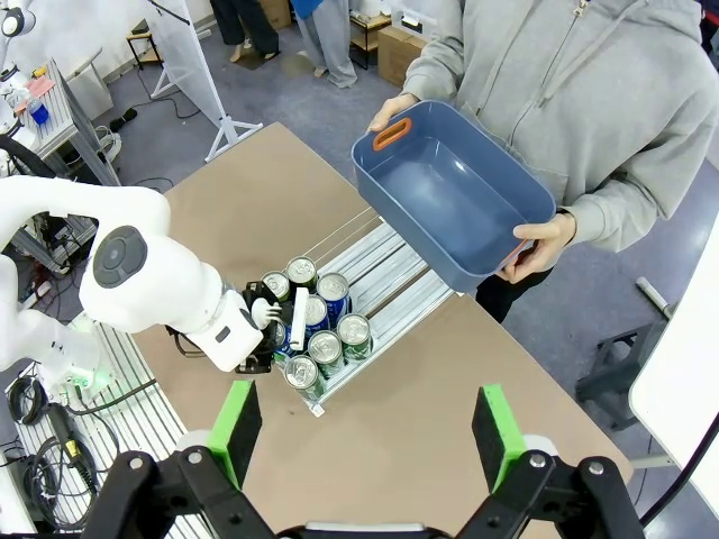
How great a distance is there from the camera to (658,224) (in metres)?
1.910

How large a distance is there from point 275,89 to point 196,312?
7.652 feet

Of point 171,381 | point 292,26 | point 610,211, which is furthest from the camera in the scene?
point 292,26

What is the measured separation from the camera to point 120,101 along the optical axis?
95.77 inches

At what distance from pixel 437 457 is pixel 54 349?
2.762ft

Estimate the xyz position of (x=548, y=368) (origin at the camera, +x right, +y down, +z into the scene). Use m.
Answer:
(0.832, 0.393, 1.608)

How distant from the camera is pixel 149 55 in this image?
253.3cm

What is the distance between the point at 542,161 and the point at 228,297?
0.524m

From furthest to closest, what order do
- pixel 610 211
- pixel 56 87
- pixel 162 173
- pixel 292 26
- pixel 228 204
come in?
pixel 292 26 > pixel 162 173 > pixel 56 87 > pixel 228 204 > pixel 610 211

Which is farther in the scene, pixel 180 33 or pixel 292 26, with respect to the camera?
pixel 292 26

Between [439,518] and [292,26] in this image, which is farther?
[292,26]

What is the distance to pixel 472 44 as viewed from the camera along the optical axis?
583mm

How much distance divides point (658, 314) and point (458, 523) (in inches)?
69.35

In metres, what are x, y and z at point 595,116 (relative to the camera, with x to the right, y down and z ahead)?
(0.342, -0.235, 0.479)

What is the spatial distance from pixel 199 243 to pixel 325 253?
292mm

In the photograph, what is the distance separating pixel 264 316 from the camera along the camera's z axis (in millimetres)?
487

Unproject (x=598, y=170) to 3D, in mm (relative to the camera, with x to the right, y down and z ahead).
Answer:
(381, -174, 550)

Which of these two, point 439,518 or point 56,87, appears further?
point 56,87

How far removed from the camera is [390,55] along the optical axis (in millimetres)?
2123

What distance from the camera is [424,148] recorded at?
0.682 meters

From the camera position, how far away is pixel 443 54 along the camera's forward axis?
25.91 inches

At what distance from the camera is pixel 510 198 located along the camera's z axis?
0.618 metres

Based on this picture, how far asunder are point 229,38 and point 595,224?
268.5 cm
